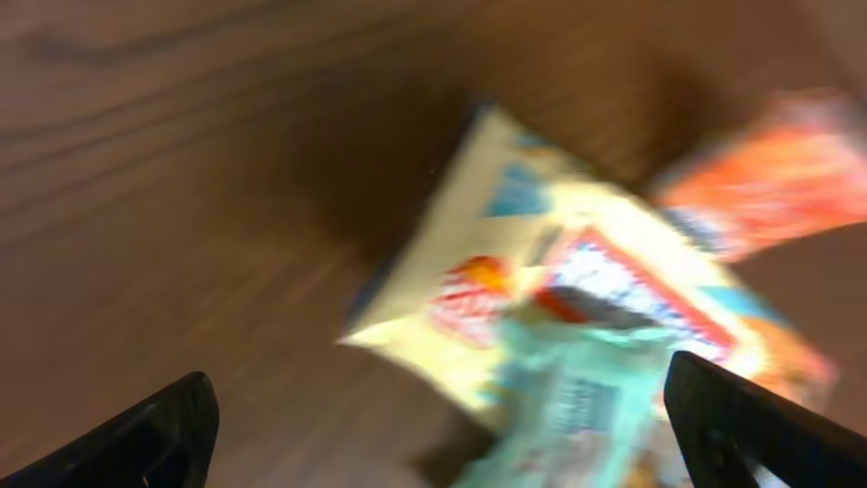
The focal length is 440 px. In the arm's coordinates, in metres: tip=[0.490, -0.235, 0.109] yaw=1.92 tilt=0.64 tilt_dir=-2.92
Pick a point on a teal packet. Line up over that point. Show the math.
Teal packet: pixel (583, 393)
Going straight down, the gripper lands at: (408, 366)
Offset right in the image ≈ 0.078 m
Offset up in the image ≈ -0.011 m
Image right, in the arm's axes = (cos(yaw), sin(yaw)) = (cos(1.92), sin(1.92)) = (-0.342, 0.940)
Image up, in the arm's axes = (-sin(yaw), cos(yaw)) = (-0.940, -0.342)
Move = offset right × image right + offset up × image up = 0.078 × (-0.342, 0.940) + (-0.011) × (-0.940, -0.342) = (-0.016, 0.077) m
New position = tip + move = (0.490, -0.235) + (-0.016, 0.077) = (0.474, -0.158) m
Length of the move = √((-0.016)² + 0.077²) = 0.079 m
Lined up to begin with (within 0.02 m)? 0.079 ≥ 0.02, so no
